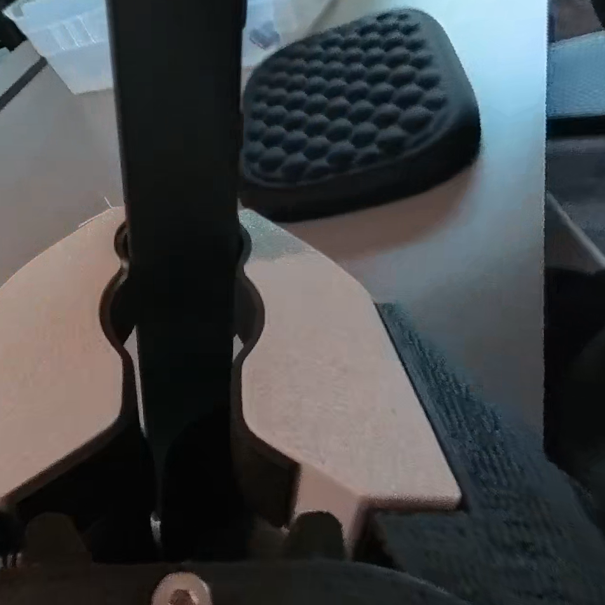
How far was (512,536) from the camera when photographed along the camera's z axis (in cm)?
6.9

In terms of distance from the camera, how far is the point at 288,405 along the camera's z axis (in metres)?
0.08

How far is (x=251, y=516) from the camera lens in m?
0.16

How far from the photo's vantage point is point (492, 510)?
0.233ft

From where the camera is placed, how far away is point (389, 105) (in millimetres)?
265

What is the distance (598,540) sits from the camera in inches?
2.77

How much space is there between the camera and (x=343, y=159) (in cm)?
25.0
